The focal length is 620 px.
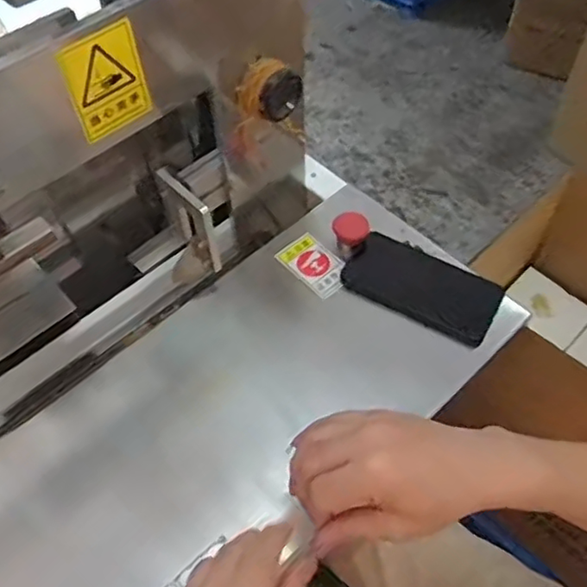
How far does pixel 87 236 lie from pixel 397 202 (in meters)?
1.153

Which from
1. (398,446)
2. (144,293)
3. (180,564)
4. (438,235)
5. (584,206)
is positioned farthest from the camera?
(438,235)

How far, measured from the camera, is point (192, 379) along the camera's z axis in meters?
0.765

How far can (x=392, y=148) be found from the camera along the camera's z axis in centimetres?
184.0

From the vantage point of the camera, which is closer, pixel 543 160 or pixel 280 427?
pixel 280 427

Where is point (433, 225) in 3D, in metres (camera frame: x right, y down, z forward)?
(0.389, -0.188, 1.710)

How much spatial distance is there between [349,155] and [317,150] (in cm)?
9.7

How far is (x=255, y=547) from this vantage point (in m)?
0.399

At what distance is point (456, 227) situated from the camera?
170.2cm

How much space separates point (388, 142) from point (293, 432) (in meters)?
1.450

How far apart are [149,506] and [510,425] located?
0.361 meters

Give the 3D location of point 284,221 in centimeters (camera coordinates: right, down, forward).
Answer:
(-1.3, -10.3, 88.1)

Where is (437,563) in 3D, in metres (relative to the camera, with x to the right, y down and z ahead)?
(0.160, 0.300, 0.685)

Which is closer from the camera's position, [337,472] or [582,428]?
[337,472]

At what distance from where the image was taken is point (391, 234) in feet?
2.257

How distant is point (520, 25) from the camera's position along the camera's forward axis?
201.9 cm

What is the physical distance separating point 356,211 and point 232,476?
0.313 m

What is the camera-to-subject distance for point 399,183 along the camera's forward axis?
68.71 inches

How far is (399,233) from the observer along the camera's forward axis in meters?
0.688

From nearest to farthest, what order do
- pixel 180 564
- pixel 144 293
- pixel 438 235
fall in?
pixel 180 564
pixel 144 293
pixel 438 235

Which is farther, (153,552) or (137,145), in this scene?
(137,145)

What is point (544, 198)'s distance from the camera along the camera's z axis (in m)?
0.856

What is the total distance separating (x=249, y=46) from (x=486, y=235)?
0.858 meters
